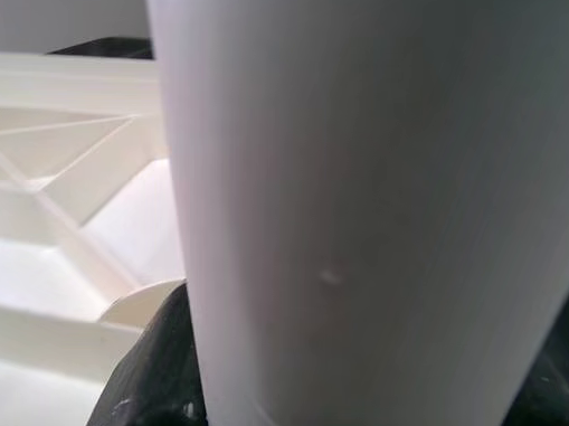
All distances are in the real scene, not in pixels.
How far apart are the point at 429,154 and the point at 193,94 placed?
0.027 metres

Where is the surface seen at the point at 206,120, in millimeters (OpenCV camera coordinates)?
(-9, -11, 52)

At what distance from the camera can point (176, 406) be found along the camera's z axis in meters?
0.056

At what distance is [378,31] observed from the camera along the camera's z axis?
41 millimetres

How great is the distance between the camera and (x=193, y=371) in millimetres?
60

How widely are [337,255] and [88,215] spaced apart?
219 mm

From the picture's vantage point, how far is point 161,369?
59 mm

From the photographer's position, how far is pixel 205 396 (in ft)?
0.194

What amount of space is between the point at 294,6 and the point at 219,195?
0.023 metres

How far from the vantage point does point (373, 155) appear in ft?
0.148

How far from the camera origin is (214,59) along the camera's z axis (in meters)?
0.049

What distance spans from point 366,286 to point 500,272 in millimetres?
16

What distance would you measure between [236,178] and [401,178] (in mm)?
18

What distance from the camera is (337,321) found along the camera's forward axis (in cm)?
5.4

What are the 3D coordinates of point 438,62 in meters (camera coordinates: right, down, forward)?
(0.014, -0.014, 0.041)

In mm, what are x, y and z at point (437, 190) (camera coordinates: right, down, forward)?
(16, -2, 46)

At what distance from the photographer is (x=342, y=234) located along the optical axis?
50 mm
